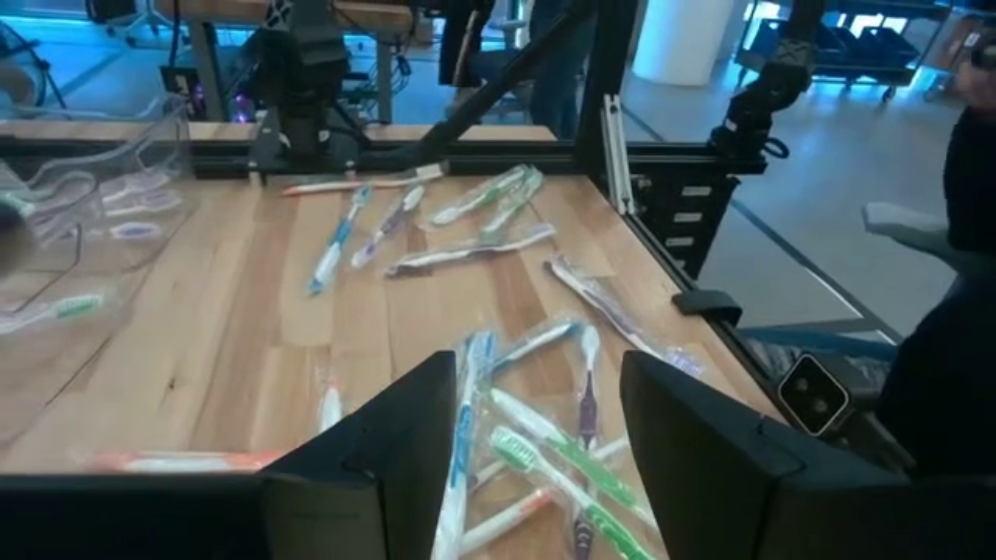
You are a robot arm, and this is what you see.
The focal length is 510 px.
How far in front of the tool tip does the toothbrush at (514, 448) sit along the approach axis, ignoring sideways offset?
13.8 cm
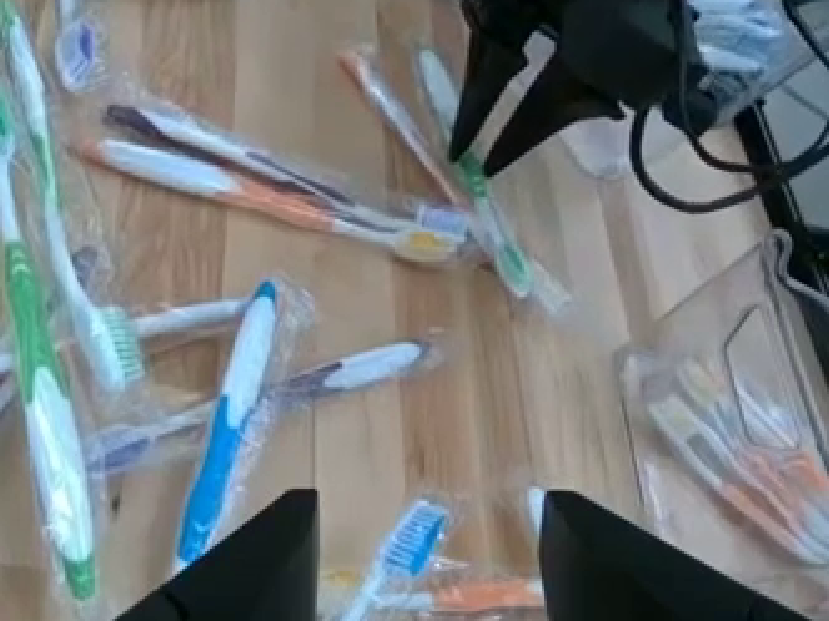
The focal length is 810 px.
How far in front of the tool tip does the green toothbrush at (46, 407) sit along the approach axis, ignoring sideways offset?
13.1 cm
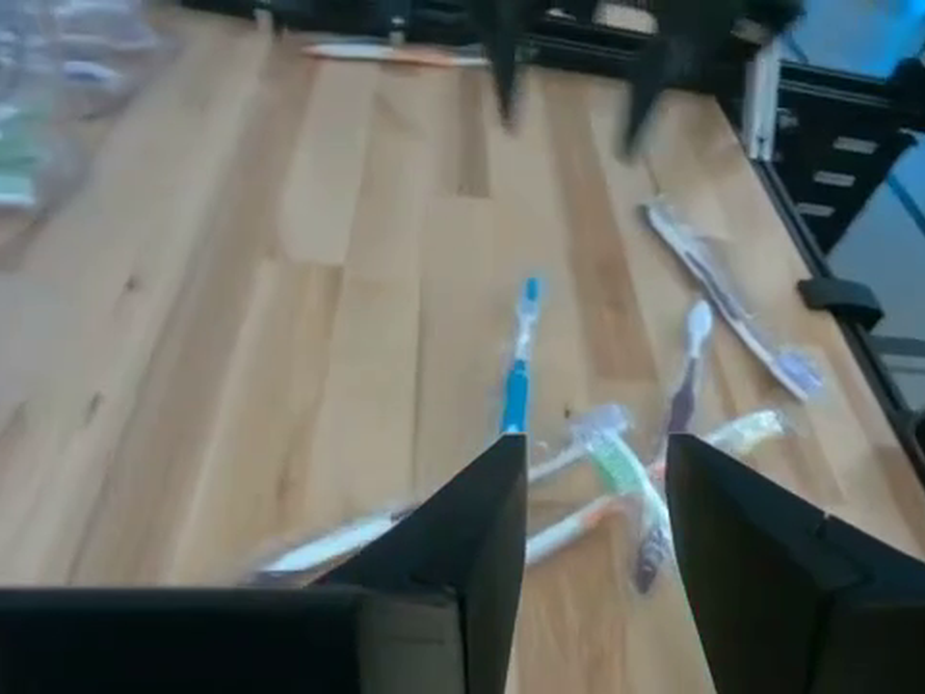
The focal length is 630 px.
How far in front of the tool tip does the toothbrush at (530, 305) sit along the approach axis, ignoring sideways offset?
25.5 cm
